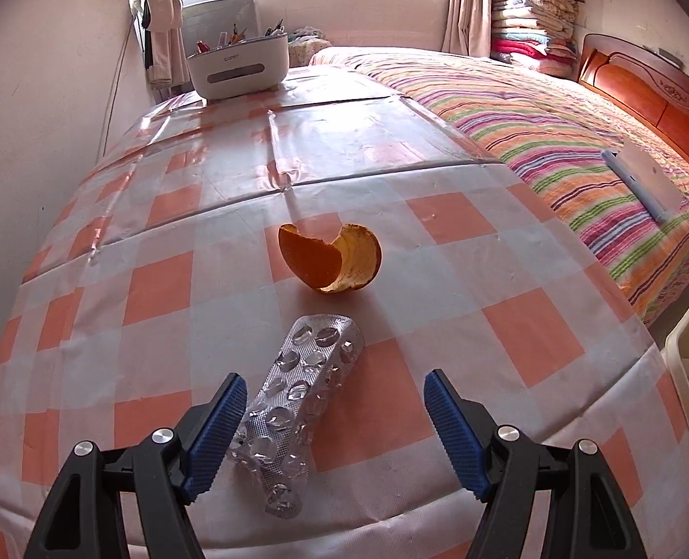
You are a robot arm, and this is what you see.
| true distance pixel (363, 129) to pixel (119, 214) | 30.1 centimeters |
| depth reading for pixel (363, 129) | 33.7 centimeters |
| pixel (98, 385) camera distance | 13.3 centimeters |
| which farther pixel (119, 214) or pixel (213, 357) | pixel (119, 214) |
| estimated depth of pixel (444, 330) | 15.6 centimeters |
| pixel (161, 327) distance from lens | 16.2 centimeters |
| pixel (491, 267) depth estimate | 18.6 centimeters |
